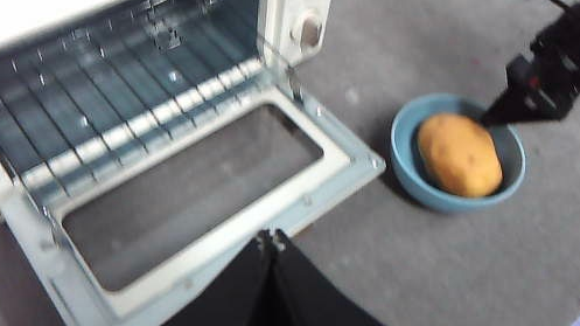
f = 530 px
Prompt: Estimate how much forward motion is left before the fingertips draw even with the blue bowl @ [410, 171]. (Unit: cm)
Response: Approx. 32.9 cm.

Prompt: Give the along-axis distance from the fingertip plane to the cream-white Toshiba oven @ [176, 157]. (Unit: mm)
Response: Around 385 mm to go.

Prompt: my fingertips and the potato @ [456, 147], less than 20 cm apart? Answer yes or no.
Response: no

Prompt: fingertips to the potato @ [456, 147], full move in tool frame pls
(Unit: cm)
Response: The TCP reaches the potato @ [456, 147] after a tool-frame translation of 17.0 cm right, 10.6 cm down and 34.9 cm forward.

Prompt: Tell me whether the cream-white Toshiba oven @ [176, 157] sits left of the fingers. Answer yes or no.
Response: yes

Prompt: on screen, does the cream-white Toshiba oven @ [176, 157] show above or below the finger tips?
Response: The cream-white Toshiba oven @ [176, 157] appears above the finger tips in the image.

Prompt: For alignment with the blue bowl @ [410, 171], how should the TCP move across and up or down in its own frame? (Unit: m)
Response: Aligning the claw with the blue bowl @ [410, 171] in the gripper's frame takes 0.124 m right and 0.121 m down.

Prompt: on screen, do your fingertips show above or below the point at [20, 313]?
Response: The fingertips appear above the point at [20, 313] in the shot.

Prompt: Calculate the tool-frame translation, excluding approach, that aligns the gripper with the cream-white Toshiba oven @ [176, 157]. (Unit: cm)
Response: To line the gripper up with the cream-white Toshiba oven @ [176, 157] in its own frame, it should move 9.4 cm left and 13.1 cm down.

